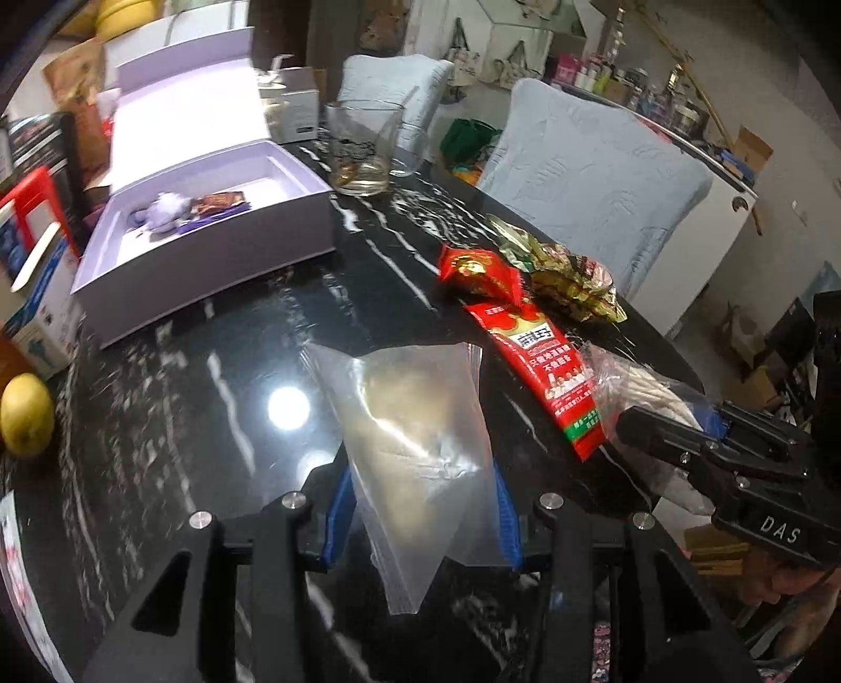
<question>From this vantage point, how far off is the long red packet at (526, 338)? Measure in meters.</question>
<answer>0.22 meters</answer>
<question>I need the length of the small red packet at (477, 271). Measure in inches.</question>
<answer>3 inches</answer>
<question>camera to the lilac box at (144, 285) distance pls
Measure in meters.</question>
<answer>0.17 meters</answer>
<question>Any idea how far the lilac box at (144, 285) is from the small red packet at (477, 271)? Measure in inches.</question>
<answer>10 inches</answer>
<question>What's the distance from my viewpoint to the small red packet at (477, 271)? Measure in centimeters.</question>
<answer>23 centimeters</answer>
